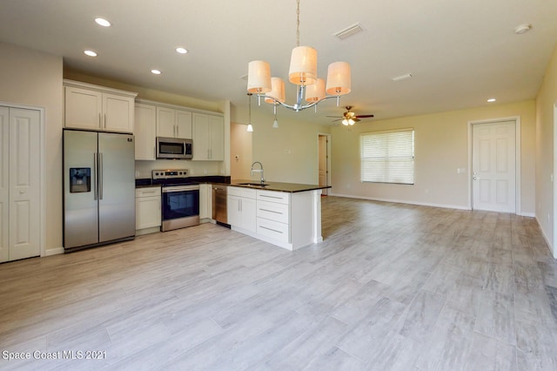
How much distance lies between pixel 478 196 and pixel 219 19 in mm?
7667

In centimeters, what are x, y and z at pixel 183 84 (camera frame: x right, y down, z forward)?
(-182, -194, 479)

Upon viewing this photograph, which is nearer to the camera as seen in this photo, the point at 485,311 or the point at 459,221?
the point at 485,311

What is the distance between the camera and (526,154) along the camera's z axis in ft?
19.8

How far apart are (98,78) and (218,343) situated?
190 inches

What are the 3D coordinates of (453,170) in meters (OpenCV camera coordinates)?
(4.95, -0.43, 7.07)

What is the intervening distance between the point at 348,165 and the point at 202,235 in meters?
6.49

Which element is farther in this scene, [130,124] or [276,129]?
[276,129]

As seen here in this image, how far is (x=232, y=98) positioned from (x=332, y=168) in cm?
534

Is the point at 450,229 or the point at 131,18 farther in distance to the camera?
the point at 450,229

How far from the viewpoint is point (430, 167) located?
7.51 metres

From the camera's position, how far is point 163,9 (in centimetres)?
251

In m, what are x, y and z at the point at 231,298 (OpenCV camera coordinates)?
(-0.45, 1.08, 2.39)

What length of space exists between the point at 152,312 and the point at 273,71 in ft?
11.9

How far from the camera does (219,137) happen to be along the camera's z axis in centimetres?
587

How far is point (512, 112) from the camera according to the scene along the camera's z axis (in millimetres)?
6160

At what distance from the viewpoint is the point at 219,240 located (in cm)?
425

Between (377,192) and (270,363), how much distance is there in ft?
26.1

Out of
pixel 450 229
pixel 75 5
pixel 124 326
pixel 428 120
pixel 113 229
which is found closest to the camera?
pixel 124 326

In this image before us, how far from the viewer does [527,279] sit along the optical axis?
2736 millimetres

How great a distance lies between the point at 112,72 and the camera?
4.18 metres

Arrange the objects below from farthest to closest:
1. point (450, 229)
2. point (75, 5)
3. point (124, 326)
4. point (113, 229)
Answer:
point (450, 229) → point (113, 229) → point (75, 5) → point (124, 326)

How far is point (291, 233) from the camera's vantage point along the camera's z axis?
372cm
